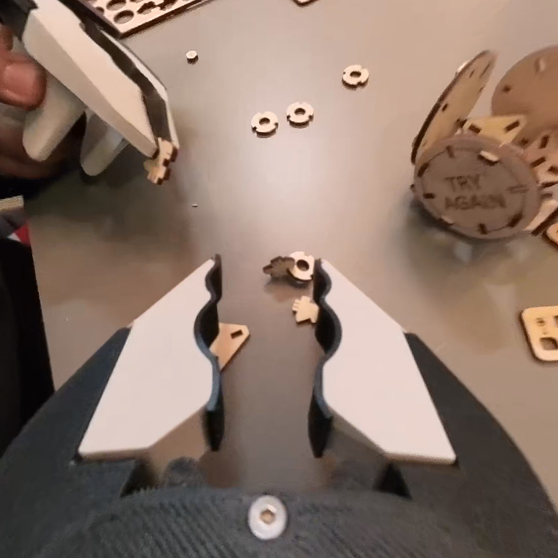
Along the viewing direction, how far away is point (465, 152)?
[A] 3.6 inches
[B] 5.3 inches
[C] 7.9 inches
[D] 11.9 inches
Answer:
[B] 5.3 inches
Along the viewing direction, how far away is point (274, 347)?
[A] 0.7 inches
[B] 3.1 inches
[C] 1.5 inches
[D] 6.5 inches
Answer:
[D] 6.5 inches
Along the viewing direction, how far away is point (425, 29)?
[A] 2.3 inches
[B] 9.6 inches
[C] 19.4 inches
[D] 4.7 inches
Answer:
[B] 9.6 inches
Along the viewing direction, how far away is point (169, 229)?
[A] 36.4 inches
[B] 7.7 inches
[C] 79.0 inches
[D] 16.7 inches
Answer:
[B] 7.7 inches
